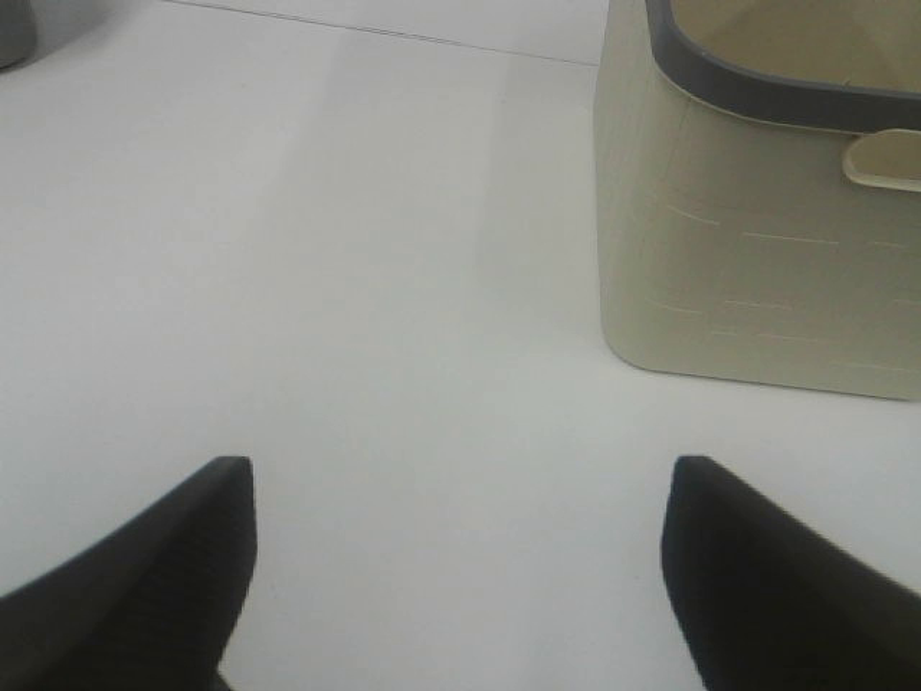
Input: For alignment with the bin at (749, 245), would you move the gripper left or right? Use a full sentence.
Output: From the hand's current position, the bin at (749, 245) is to the right.
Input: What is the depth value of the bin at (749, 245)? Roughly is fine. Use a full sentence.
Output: The camera depth at the bin at (749, 245) is 346 mm.
